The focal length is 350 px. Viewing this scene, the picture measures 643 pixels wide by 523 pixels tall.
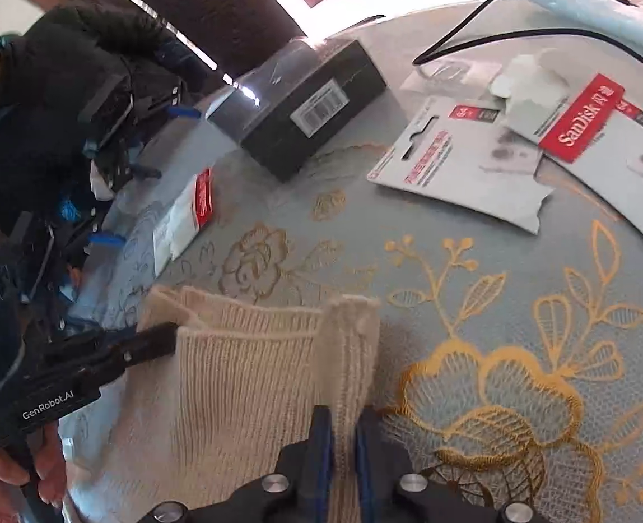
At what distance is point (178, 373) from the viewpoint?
0.172 meters

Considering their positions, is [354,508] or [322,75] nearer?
[354,508]

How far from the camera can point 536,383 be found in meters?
0.096

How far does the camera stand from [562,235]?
11.2 cm

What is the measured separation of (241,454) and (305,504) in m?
0.090

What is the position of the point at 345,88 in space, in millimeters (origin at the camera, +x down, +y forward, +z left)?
(-113, 202, -13)

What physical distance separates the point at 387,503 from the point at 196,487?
5.26 inches

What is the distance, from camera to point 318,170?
8.37 inches

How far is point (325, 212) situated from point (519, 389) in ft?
0.440

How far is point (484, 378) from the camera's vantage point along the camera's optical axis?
0.107m

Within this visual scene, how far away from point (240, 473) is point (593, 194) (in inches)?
8.02

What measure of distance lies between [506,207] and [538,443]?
0.306 ft

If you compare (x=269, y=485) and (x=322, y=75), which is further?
(x=322, y=75)

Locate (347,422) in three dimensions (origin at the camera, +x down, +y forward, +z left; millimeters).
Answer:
(56, 110, -9)

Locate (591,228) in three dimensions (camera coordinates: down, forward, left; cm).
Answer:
(-1.9, 10.5, -10.5)

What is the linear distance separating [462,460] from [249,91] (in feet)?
0.848

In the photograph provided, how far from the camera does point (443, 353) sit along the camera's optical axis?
0.120 m

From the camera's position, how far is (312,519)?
0.202ft

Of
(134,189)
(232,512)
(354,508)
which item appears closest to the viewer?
(232,512)

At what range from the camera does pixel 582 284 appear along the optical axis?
0.100 meters

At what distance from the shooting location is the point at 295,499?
0.068 m

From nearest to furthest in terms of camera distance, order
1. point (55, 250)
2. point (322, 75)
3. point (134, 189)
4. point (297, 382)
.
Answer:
point (297, 382) < point (322, 75) < point (55, 250) < point (134, 189)

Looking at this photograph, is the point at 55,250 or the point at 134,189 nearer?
the point at 55,250
